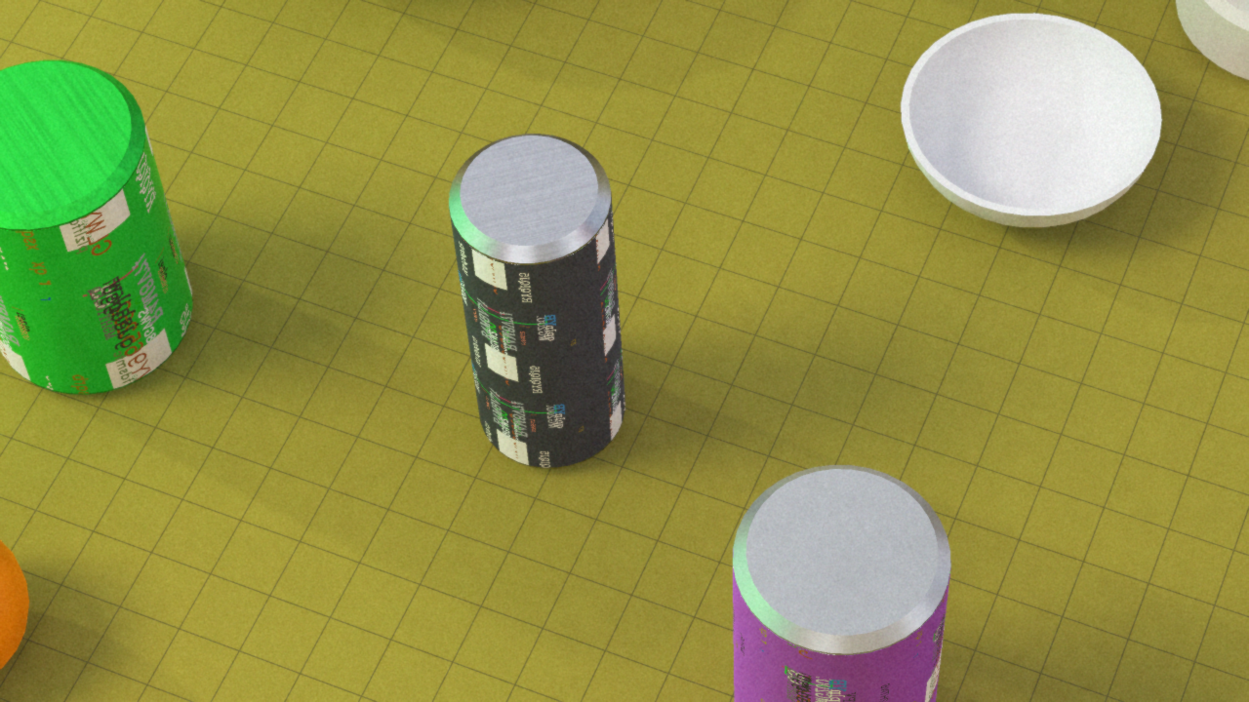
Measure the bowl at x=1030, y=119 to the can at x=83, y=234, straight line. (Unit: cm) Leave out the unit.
36.8
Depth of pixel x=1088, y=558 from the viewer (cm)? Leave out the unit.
100.5
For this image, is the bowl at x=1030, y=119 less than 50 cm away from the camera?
No.
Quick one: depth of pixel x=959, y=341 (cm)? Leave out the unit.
105.8
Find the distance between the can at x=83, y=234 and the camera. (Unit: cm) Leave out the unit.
97.9
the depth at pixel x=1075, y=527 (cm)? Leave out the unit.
101.2
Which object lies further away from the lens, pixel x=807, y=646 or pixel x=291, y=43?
pixel x=291, y=43
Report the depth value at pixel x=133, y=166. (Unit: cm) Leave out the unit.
98.2
